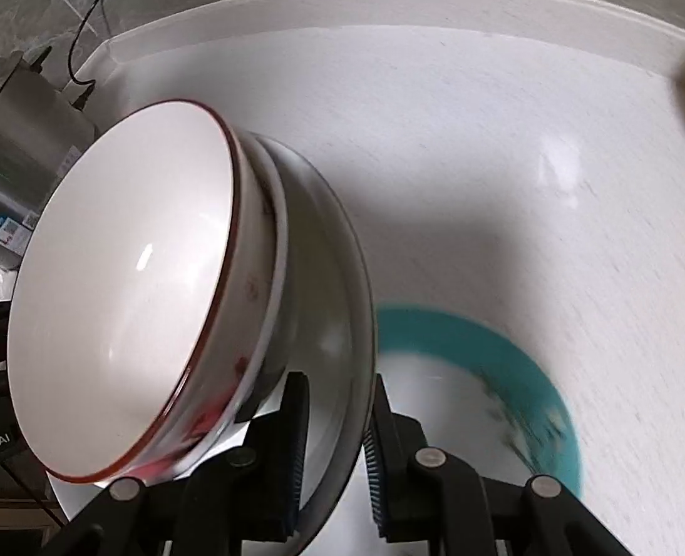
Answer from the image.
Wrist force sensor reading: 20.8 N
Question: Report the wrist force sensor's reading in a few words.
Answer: 20.8 N

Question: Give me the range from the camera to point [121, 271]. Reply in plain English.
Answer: Maybe 15.2 centimeters.

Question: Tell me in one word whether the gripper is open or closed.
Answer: Open

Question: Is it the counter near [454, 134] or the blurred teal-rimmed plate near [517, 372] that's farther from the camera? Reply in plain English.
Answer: It's the counter.

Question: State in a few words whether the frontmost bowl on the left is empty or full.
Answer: It is empty.

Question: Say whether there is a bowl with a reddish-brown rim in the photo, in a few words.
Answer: Yes, there is.

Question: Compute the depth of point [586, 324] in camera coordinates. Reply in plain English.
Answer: Approximately 18.3 centimeters.

